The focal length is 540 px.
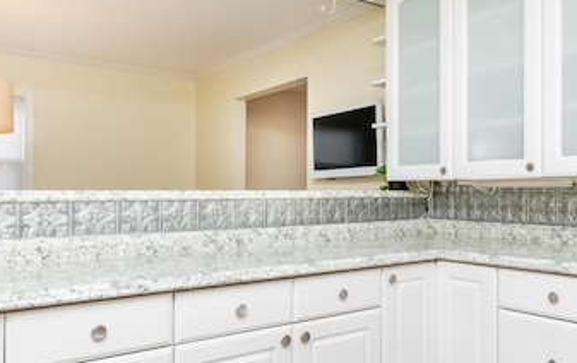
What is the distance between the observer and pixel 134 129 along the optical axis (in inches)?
212

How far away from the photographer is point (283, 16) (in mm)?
3579

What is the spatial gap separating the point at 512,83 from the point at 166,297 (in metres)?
1.43

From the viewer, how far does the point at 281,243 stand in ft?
7.22

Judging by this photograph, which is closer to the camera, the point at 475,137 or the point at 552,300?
the point at 552,300

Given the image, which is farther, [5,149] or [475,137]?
[5,149]

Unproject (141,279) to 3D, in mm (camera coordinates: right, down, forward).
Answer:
(-367, 253, 1423)

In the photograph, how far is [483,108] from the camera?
206 cm

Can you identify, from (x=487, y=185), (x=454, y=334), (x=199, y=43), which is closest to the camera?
(x=454, y=334)

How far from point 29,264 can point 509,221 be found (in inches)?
72.3

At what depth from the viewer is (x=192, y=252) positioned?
6.58 ft

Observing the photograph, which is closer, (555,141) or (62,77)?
(555,141)

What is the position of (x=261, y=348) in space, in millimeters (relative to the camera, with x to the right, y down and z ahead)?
(-76, 494, 1591)

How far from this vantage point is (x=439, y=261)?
6.55 ft

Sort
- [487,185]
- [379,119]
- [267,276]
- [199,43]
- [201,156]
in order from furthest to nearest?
[201,156] → [199,43] → [379,119] → [487,185] → [267,276]

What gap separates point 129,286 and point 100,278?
0.13 meters

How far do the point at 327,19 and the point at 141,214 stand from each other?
2097mm

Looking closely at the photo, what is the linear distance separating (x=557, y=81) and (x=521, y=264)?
0.66 m

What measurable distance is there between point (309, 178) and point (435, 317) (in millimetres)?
1962

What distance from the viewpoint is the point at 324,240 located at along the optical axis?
2308 mm

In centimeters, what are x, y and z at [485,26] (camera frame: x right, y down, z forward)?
(78, -61, 205)

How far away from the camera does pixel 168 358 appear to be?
4.76 feet

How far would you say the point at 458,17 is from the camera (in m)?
2.15
